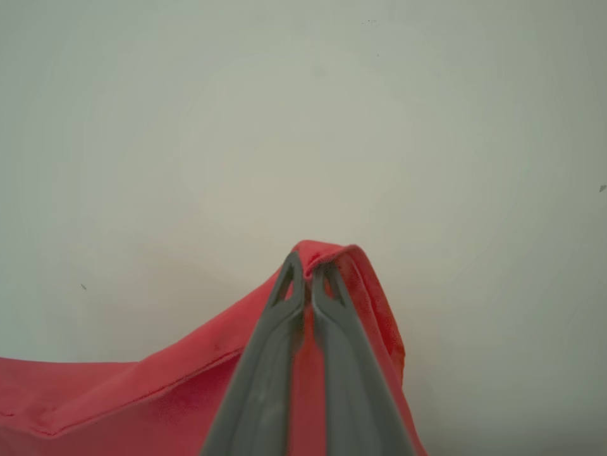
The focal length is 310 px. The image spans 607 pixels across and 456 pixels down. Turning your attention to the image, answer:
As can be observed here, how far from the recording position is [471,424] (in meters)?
0.367

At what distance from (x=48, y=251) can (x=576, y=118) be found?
1.878 feet

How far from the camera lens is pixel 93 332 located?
1.308ft

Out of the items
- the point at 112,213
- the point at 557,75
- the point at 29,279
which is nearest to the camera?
the point at 557,75

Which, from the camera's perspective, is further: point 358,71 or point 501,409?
point 501,409

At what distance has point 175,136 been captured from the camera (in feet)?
1.028

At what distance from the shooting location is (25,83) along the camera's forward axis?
1.062 feet

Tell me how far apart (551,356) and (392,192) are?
0.263m

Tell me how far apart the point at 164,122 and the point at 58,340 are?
0.325m

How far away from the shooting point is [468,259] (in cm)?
31.0

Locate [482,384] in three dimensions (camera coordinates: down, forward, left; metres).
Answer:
(0.182, 0.349, -0.209)

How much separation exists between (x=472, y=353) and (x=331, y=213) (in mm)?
226

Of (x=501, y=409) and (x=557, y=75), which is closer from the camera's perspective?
(x=557, y=75)

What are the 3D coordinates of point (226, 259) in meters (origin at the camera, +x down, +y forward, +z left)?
(0.035, 0.345, 0.084)

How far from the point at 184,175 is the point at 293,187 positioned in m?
0.113

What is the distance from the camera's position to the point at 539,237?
29.5 cm

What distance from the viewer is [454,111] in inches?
10.76

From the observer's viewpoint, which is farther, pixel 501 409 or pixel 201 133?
pixel 501 409

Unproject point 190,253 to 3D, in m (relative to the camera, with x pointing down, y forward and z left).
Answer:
(0.027, 0.348, 0.124)

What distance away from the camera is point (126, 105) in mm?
311

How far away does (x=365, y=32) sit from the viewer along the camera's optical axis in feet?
0.886

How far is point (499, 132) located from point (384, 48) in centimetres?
13.0

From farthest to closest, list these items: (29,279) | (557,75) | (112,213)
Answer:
(29,279) > (112,213) > (557,75)
